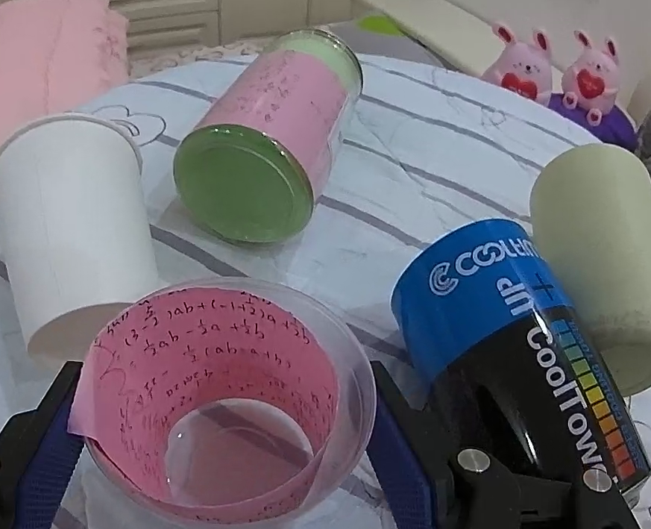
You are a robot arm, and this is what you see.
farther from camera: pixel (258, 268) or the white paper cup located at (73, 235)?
Pixel (258, 268).
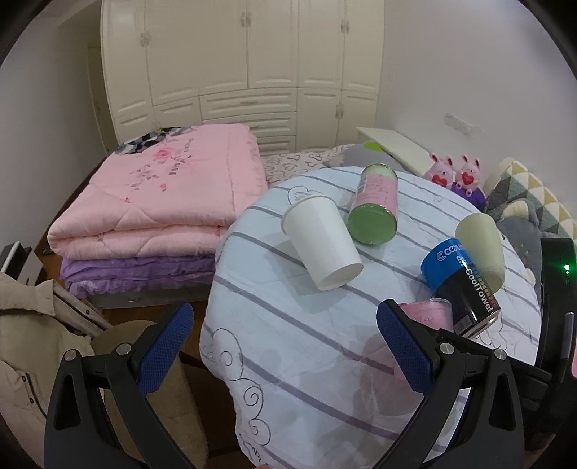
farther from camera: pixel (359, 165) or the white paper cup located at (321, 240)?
Pixel (359, 165).
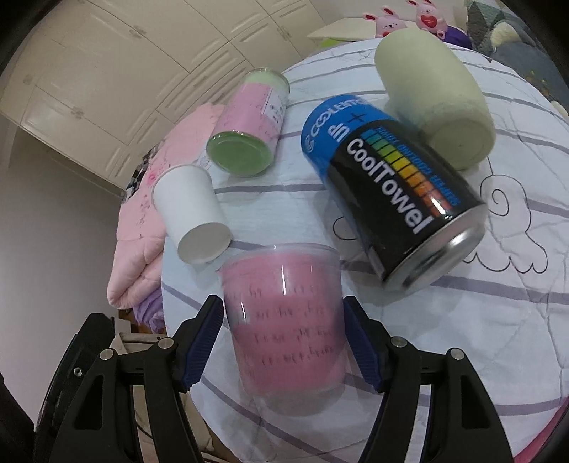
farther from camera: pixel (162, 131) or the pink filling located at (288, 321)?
Pixel (162, 131).
